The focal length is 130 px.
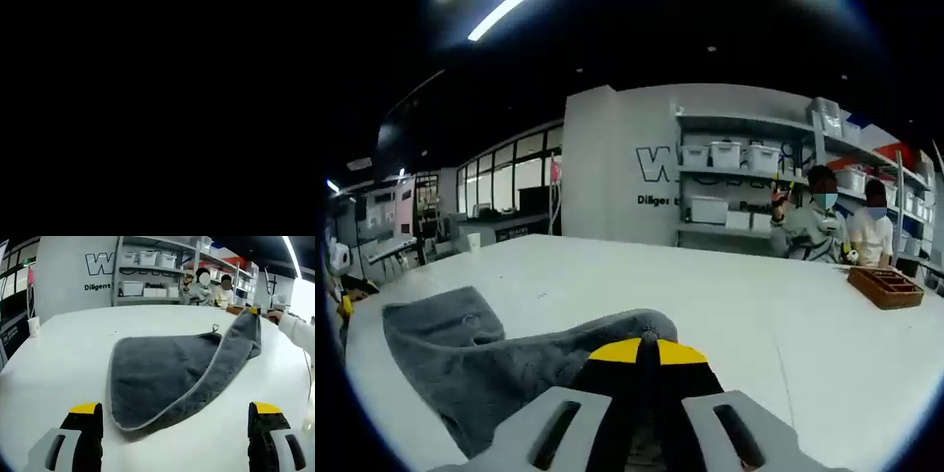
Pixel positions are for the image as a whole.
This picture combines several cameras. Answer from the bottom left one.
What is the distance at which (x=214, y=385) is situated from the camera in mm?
228

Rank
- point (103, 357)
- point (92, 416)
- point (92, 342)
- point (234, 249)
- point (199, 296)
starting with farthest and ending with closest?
point (234, 249)
point (199, 296)
point (92, 342)
point (103, 357)
point (92, 416)

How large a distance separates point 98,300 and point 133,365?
2.517m

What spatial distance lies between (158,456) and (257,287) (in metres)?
6.685

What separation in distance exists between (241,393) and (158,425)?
17.9 cm

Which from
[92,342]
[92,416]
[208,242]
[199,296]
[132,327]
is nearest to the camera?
[92,416]

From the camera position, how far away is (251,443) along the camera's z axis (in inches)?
2.43

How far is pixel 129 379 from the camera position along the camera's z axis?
249 mm

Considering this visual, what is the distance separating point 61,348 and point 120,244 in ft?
6.455

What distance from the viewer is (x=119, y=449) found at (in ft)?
0.431

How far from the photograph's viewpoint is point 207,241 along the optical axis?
6.231 feet

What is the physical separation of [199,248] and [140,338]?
262.5 centimetres

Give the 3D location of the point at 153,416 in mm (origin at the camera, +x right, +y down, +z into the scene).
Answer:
(-8, 90, 177)

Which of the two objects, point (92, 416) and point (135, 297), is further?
point (135, 297)

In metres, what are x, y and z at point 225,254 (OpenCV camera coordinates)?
(2.071, -3.214, 2.866)

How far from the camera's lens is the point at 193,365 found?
293 millimetres

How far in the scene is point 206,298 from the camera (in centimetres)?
160.3

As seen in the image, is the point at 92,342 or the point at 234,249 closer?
the point at 92,342

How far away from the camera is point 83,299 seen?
2.108 m

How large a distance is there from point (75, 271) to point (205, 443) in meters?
2.826

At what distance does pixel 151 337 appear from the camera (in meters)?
0.433

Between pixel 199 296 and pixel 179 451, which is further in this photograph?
pixel 199 296

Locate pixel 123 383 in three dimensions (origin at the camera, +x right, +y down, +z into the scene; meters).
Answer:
(-0.064, 0.056, 0.236)
